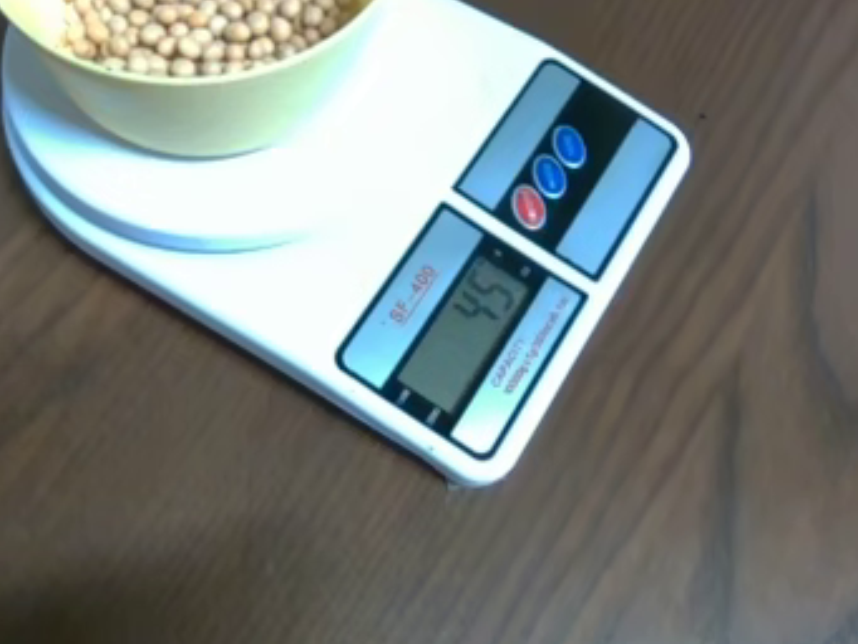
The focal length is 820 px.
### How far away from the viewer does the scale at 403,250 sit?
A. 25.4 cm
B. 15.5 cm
A

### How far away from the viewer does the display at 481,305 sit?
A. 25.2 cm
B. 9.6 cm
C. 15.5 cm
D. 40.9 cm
A

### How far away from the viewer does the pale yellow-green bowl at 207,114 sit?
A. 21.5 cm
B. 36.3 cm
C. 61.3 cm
A

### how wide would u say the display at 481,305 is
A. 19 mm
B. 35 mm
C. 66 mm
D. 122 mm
A

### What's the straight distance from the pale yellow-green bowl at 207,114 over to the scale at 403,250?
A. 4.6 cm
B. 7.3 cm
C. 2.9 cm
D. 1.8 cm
B

